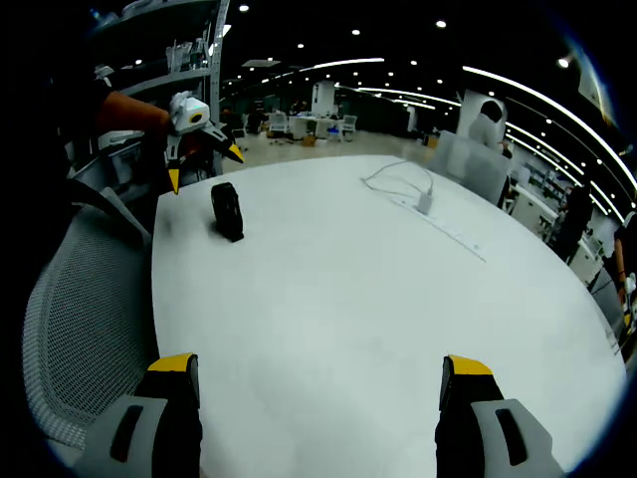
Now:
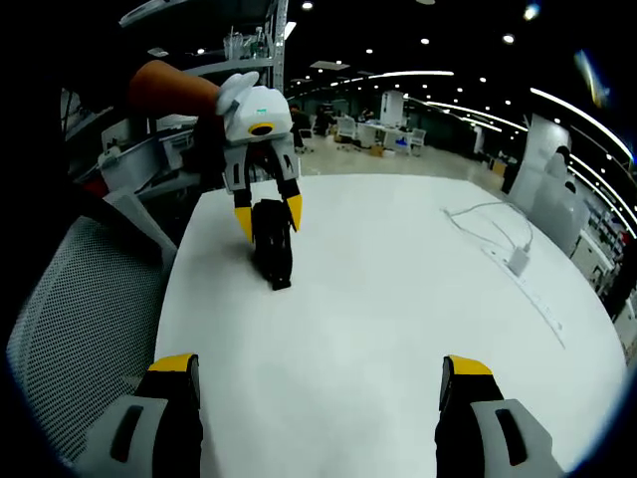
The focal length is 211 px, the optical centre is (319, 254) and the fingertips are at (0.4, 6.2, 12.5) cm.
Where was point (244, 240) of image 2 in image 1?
[203, 226]
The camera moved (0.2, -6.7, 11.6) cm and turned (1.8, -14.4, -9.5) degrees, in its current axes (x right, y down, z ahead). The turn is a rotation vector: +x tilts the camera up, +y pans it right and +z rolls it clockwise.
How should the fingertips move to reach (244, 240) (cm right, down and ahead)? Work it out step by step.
In image 1: (203, 226)
Lens distortion: too large to triangulate
Depth by eye: about 33.4 cm
Right of the camera: about -12.5 cm
Down from the camera: about -2.4 cm
From the fingertips = (right, down, depth) - fingertips = (-12.5, -2.4, 33.4) - (0.4, 6.2, 12.5) = (-12.9, -8.6, 20.9) cm
Would closing now pinch that exact spot? no
